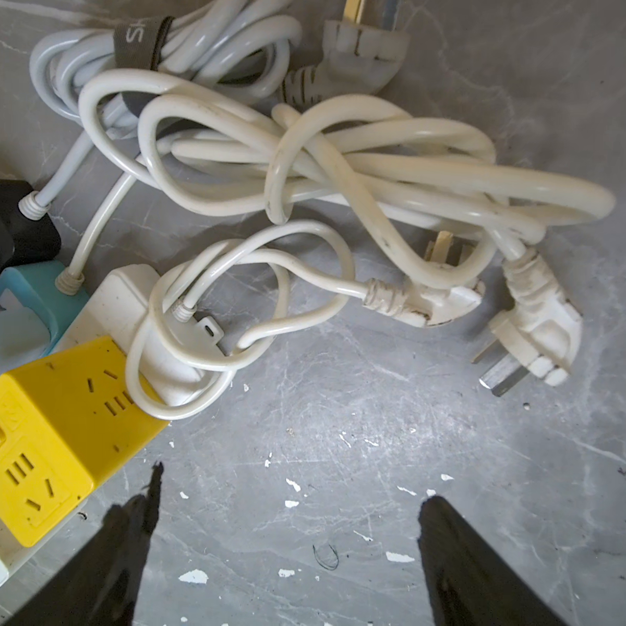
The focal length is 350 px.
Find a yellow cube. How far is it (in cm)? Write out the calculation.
Location: (56, 426)
Opposite edges: (5, 373), (102, 482)
Apparent span = sqrt((102 - 5)**2 + (482 - 373)**2) = 146 px
Actual span ~ 5.7 cm
Depth = focal length * actual span / apparent span = 350 * 5.7 / 146 = 13.7 cm
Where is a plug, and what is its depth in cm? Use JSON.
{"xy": [539, 331], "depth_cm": 14.0}
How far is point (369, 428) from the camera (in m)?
0.200
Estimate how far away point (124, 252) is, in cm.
21.8
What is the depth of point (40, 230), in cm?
21.9
